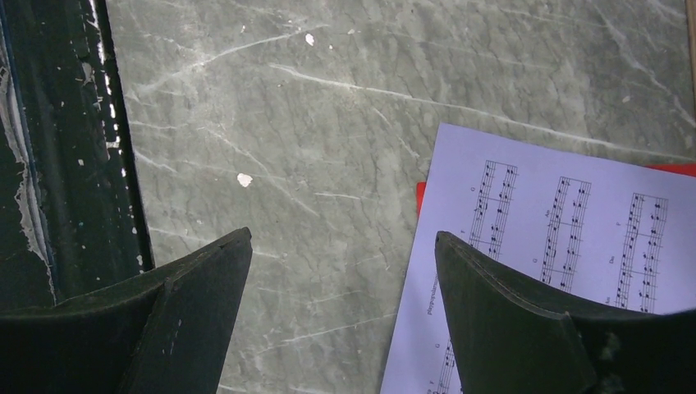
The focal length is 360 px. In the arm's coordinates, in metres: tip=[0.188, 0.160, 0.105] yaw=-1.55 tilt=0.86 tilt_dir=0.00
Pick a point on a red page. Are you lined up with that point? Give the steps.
Red page: at (420, 198)
Where the gripper would land if it went straight down: (344, 220)
Error right in the picture ≈ 0.053 m
Error up in the picture ≈ 0.015 m
Picture right, in the arm's axes = (cos(yaw), sin(yaw)) = (cos(-1.55), sin(-1.55)) = (0.021, -1.000)
Picture up, in the arm's axes = (-sin(yaw), cos(yaw)) = (1.000, 0.021)
Move = error right · picture right + error up · picture up = 0.053 · (0.021, -1.000) + 0.015 · (1.000, 0.021) = (0.016, -0.053) m
Goal = tip + move = (0.188, 0.160) + (0.016, -0.053) = (0.204, 0.107) m
Length of the move = √(0.016² + (-0.053)²) = 0.055 m
Lined up (within 0.02 m)? 0.055 ≥ 0.02, so no
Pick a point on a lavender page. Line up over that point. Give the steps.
Lavender page: at (567, 238)
Where the gripper would land if it went straight down: (344, 220)
Error right in the picture ≈ 0.154 m
Error up in the picture ≈ -0.013 m
Picture right, in the arm's axes = (cos(yaw), sin(yaw)) = (cos(-1.55), sin(-1.55)) = (0.021, -1.000)
Picture up, in the arm's axes = (-sin(yaw), cos(yaw)) = (1.000, 0.021)
Move = error right · picture right + error up · picture up = 0.154 · (0.021, -1.000) + (-0.013) · (1.000, 0.021) = (-0.010, -0.154) m
Goal = tip + move = (0.188, 0.160) + (-0.010, -0.154) = (0.178, 0.006) m
Length of the move = √((-0.010)² + (-0.154)²) = 0.154 m
Lined up before moving (within 0.02 m)? 0.154 ≥ 0.02, so no
